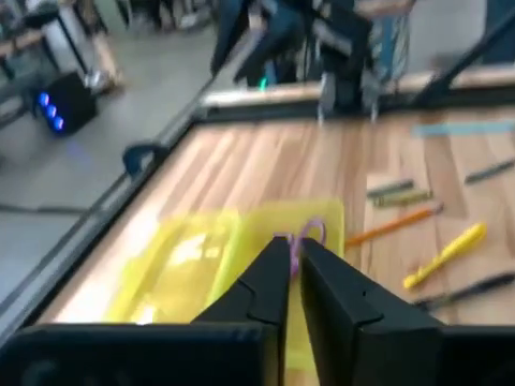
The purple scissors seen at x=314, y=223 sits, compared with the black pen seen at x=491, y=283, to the left in the photo.
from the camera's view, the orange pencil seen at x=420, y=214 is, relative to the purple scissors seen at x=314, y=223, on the right.
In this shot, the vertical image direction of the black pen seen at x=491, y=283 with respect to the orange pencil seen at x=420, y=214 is down.
